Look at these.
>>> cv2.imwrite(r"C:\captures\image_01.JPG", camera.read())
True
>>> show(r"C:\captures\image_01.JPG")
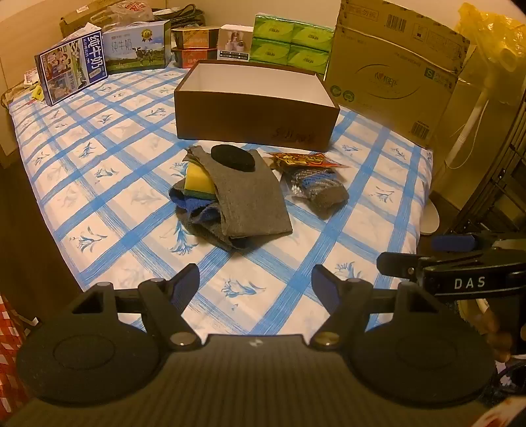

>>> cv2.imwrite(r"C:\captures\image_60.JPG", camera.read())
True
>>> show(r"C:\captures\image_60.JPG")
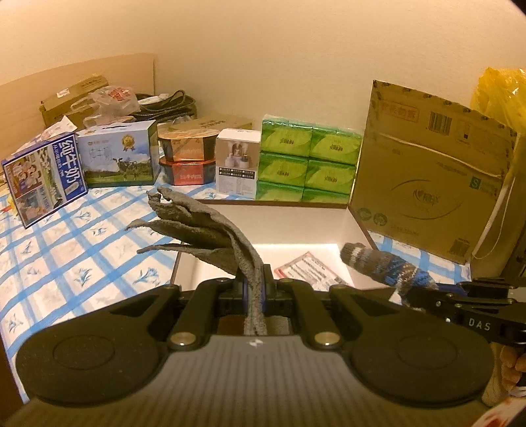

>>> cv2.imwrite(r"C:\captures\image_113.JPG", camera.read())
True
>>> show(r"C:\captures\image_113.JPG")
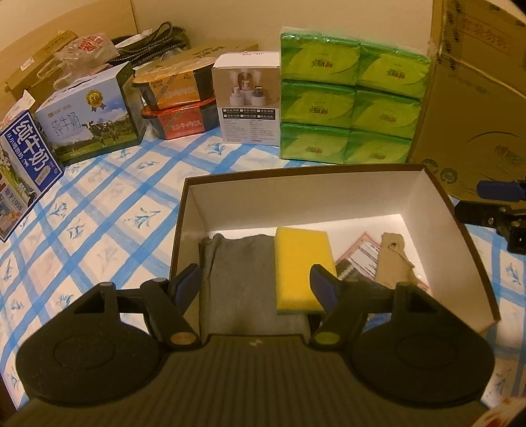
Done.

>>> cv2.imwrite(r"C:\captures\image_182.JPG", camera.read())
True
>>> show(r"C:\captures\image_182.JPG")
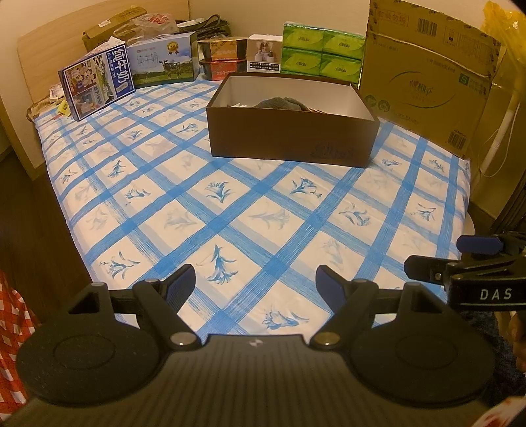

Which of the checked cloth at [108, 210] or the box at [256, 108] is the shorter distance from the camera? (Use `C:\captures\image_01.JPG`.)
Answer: the checked cloth
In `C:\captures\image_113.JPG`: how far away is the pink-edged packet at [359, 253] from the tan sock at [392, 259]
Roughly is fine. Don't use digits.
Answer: five centimetres
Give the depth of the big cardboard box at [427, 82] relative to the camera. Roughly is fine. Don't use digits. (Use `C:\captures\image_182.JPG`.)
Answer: forty-nine centimetres
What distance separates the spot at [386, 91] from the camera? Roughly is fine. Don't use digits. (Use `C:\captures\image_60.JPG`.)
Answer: forty-six centimetres
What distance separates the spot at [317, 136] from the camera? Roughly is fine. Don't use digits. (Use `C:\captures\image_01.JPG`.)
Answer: fifty-one centimetres
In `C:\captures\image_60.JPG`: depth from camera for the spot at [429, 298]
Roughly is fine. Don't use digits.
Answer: nineteen centimetres
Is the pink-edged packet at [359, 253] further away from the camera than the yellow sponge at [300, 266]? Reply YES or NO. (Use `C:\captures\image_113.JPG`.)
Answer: YES
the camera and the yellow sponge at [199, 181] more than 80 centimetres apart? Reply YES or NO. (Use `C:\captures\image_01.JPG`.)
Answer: NO
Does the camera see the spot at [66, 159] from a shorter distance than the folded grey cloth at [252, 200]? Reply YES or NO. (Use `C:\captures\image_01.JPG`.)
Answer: NO
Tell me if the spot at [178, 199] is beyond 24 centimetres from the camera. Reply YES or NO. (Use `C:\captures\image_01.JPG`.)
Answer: YES
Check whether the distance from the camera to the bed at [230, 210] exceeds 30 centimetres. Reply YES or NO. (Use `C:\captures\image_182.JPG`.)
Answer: YES
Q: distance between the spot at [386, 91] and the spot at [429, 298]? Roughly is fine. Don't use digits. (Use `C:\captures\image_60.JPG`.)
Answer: forty-seven centimetres
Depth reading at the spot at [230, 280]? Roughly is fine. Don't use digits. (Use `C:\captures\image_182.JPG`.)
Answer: thirty-three centimetres
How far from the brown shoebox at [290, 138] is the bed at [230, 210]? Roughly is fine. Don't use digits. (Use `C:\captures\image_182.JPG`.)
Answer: nineteen centimetres
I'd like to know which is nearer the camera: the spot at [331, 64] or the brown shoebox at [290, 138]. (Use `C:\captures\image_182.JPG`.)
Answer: the brown shoebox at [290, 138]
